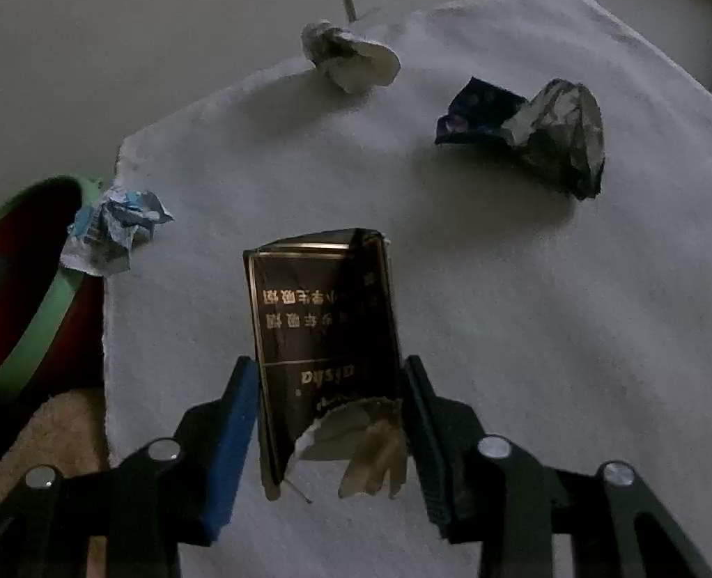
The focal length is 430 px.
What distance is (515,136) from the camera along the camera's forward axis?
234 mm

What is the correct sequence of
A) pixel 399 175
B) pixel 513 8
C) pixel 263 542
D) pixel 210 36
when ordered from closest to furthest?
pixel 263 542 < pixel 399 175 < pixel 513 8 < pixel 210 36

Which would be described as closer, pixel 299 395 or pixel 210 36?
pixel 299 395

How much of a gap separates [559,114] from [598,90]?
122 mm

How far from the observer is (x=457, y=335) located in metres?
0.224

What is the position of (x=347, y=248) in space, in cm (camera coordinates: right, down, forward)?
(-0.3, -1.3, 14.0)

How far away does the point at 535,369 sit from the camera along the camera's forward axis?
205 mm

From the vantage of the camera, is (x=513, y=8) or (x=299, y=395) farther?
(x=513, y=8)

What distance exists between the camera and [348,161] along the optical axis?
29.9 centimetres

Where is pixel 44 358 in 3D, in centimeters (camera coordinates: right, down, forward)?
(-22.9, 5.6, 25.4)

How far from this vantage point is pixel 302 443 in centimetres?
11.5

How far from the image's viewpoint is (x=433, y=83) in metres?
0.320

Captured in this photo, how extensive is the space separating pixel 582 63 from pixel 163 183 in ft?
1.257

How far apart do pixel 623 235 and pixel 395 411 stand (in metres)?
0.199

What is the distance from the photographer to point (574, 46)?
1.018 ft

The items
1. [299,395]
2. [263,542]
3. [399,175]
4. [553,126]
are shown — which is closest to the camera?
[299,395]

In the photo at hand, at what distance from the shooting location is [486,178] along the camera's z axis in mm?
265

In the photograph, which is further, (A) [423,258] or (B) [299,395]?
(A) [423,258]

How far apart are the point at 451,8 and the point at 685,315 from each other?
1.187ft

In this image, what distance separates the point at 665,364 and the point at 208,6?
2.150 ft

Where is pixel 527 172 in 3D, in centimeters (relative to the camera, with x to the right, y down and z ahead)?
(11.4, -7.5, 26.1)

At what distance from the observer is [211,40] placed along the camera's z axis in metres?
0.529

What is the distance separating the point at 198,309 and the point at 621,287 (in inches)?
10.24
